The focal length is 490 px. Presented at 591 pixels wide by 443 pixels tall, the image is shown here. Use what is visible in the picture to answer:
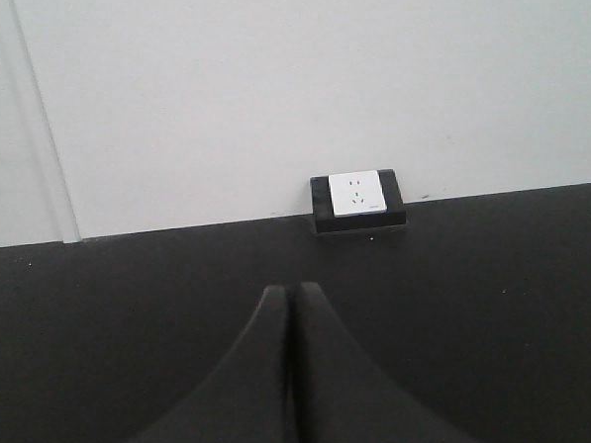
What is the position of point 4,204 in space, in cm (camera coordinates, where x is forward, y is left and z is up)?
(83.9, 50.4, 3.0)

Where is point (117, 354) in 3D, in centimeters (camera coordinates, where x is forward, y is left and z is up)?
(55.1, 19.9, -14.8)

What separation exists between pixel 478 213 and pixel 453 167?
9.8cm

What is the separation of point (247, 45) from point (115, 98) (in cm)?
23.1

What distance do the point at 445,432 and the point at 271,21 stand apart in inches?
29.68

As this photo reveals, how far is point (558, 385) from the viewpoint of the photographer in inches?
17.50

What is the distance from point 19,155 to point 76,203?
4.66 inches

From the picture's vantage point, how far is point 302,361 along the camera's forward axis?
0.099 metres

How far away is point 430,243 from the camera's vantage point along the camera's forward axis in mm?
715

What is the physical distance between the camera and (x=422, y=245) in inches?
28.11

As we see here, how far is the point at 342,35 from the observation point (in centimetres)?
74.7

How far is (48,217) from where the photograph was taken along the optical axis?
2.791 ft

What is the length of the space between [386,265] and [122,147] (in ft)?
1.559

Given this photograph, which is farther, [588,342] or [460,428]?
[588,342]

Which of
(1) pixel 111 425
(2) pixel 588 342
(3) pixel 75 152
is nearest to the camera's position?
(1) pixel 111 425

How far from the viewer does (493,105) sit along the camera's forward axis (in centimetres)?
80.3

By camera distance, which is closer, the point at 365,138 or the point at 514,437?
the point at 514,437

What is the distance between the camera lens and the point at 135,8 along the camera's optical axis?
2.366ft

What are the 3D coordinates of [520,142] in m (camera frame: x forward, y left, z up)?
(0.832, -0.385, 0.135)

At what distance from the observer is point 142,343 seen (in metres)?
0.565

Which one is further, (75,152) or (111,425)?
(75,152)

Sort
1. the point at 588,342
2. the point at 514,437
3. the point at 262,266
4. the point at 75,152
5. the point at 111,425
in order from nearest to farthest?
the point at 514,437, the point at 111,425, the point at 588,342, the point at 262,266, the point at 75,152

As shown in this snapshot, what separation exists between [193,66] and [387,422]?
76.6cm
